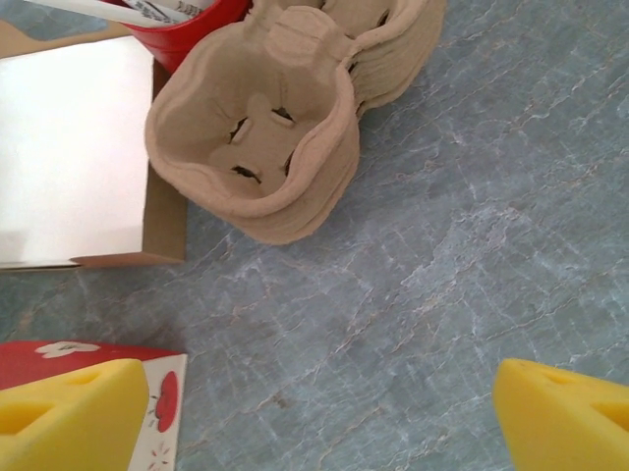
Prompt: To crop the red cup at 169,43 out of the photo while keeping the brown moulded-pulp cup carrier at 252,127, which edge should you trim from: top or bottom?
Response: top

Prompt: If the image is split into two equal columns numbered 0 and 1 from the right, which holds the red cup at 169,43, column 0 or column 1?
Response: column 1

